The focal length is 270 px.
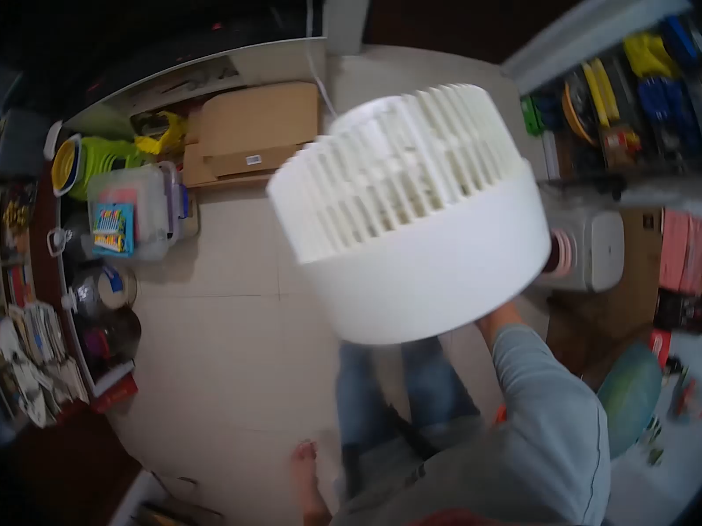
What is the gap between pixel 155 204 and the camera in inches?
27.95

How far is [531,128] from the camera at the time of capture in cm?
102.0

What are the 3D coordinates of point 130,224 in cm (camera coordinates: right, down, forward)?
(-74.8, -11.8, 67.6)

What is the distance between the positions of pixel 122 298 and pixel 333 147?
4.507ft

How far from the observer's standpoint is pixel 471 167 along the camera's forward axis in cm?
13.9

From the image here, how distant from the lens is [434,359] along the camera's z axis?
2.192 ft

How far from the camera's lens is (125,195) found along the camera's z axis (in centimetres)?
66.0

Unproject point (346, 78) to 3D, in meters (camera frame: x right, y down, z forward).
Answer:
(-0.030, -0.822, 0.997)

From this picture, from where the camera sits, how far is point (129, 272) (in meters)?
0.95

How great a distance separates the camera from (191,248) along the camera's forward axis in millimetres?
1072

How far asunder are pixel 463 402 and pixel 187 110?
4.260 feet

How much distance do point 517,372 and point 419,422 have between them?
1.036 feet

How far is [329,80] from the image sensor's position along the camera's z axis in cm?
97.2

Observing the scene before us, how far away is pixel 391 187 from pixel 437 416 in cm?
49.1

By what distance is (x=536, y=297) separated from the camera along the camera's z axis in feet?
4.49

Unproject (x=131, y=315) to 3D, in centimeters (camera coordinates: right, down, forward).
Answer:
(-109.4, 27.1, 99.0)
